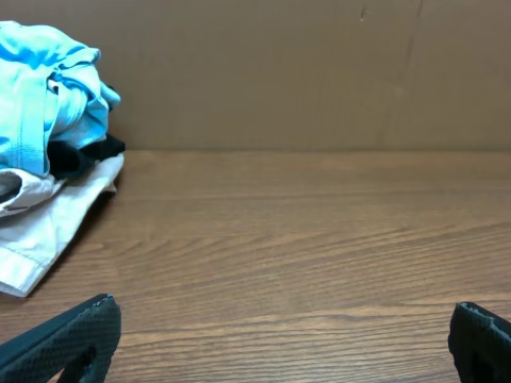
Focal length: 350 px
in-plane offset from the gripper's centerline to the blue fabric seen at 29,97 ... Left: 230 mm, then up: 14 mm.
measured fingertip distance to the black garment seen at 71,161 ... 325 mm.
gripper advance to level with the blue fabric ... 240 mm.
